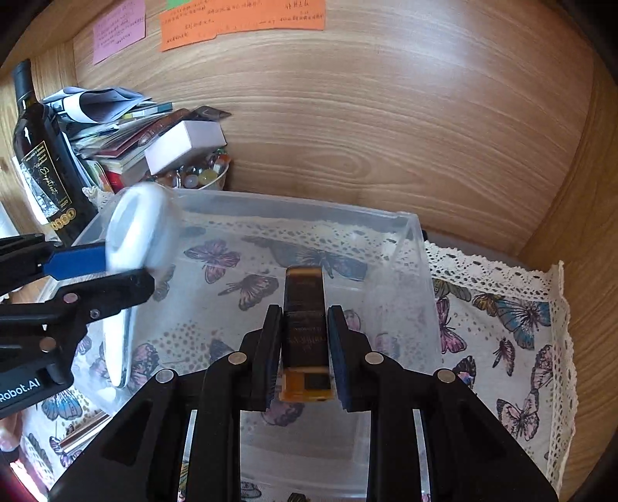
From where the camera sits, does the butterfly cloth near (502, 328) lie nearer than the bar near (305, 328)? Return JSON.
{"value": false}
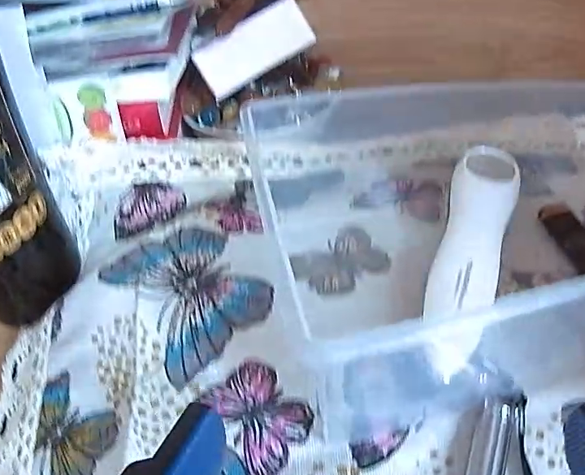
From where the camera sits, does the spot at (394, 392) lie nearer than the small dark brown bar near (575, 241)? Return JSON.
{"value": true}
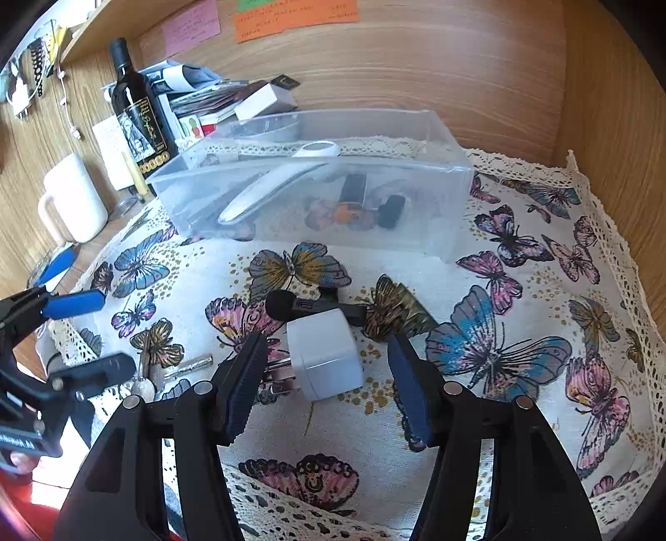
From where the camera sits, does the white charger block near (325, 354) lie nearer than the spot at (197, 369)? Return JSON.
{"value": true}
